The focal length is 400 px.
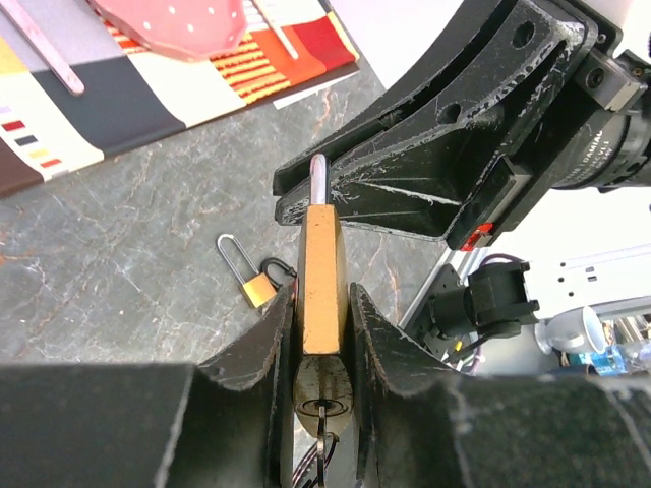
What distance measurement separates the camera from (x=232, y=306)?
0.381 metres

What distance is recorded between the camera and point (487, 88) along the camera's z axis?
5.36 inches

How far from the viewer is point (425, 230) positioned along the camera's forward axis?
189 millimetres

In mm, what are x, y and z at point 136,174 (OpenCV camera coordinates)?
(-177, -65, 361)

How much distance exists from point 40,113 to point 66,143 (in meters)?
0.031

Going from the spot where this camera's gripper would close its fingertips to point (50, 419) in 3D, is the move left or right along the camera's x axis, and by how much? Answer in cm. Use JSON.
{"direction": "left", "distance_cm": 2.1}

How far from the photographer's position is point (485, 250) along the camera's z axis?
2.483ft

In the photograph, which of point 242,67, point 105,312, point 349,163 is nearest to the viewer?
point 349,163

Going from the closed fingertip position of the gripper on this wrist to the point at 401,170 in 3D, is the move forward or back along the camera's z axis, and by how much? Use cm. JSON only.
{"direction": "forward", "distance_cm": 2.2}

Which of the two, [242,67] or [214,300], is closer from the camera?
[214,300]

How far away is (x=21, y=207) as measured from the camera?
29.4 centimetres

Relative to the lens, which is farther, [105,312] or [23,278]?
[105,312]

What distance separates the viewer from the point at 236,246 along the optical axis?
0.405 meters

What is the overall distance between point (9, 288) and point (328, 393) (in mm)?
281

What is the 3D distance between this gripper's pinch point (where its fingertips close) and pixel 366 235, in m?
0.401

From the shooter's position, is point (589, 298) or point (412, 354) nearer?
point (412, 354)

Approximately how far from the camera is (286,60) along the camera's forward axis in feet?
1.792

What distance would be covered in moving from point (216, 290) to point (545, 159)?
0.997ft

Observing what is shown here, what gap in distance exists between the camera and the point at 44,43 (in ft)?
1.101

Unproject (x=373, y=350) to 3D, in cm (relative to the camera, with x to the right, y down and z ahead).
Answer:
(0.9, 2.3, 8.6)

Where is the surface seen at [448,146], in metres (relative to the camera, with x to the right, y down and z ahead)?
(0.049, -0.041, 0.167)

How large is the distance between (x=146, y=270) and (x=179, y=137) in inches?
5.75

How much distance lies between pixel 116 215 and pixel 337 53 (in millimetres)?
447

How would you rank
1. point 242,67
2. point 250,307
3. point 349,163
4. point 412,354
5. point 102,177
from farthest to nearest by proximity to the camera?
point 242,67
point 250,307
point 102,177
point 349,163
point 412,354

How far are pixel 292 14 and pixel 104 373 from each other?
0.661 meters

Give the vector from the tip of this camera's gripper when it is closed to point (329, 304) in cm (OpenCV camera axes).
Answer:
(0.1, -0.4, -4.9)

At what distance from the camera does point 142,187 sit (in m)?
0.361
